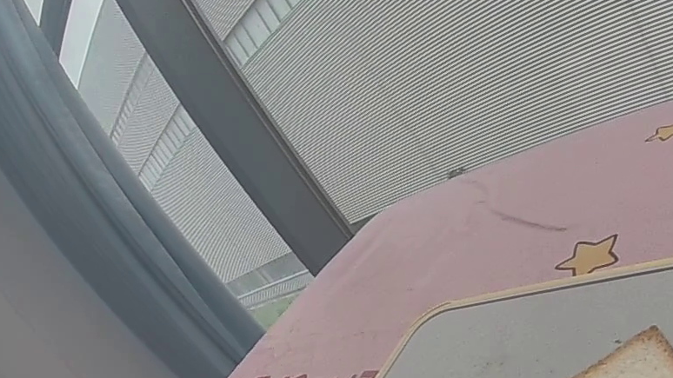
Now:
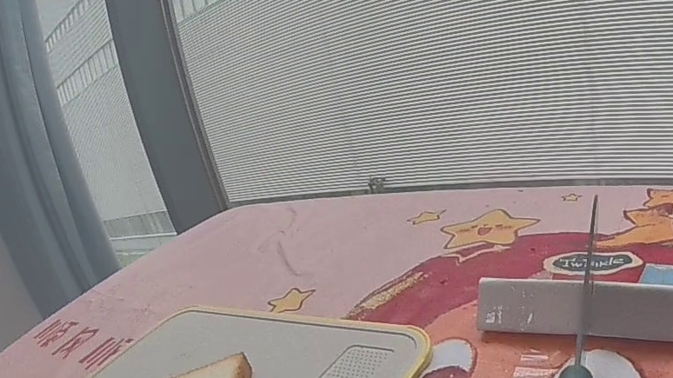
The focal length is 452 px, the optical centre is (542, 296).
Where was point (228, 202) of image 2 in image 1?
[351, 222]
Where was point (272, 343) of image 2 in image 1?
[646, 306]
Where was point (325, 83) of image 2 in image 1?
[419, 66]
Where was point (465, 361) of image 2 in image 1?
out of view
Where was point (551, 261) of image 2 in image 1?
out of view
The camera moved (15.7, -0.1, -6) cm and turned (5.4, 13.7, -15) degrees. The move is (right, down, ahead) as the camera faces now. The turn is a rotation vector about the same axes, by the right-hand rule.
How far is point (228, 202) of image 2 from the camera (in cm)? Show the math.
In image 1: (351, 222)
Lens distortion: too large to triangulate
Depth ≈ 125.4 cm
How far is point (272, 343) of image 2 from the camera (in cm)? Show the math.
In image 1: (646, 306)
Lens distortion: too large to triangulate
Depth ≈ 25.5 cm
